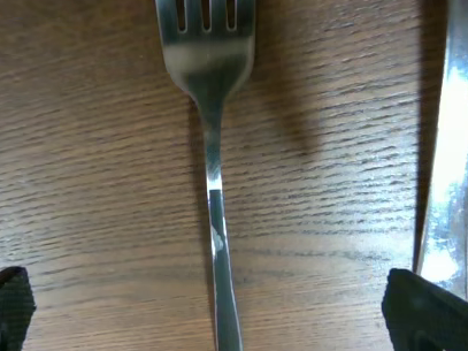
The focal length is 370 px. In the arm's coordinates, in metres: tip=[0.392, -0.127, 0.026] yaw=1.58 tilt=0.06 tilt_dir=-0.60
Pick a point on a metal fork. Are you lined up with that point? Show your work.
Metal fork: pixel (208, 53)
Spot straight below the gripper: (207, 205)
Gap right in the image: about -0.001 m
Gap up in the image: about 0.051 m
Image right, in the arm's axes = (cos(yaw), sin(yaw)) = (cos(1.58), sin(1.58)) = (-0.009, 1.000)
Image up, in the arm's axes = (-sin(yaw), cos(yaw)) = (-1.000, -0.009)
Move = gap right * image right + gap up * image up = -0.001 * (-0.009, 1.000) + 0.051 * (-1.000, -0.009) = (-0.051, -0.001) m
Goal = tip + move = (0.392, -0.127) + (-0.051, -0.001) = (0.341, -0.128) m
Length of the move = sqrt((-0.051)^2 + (-0.001)^2) = 0.051 m
Lined up (within 0.02 m)? 0.051 >= 0.02, so no
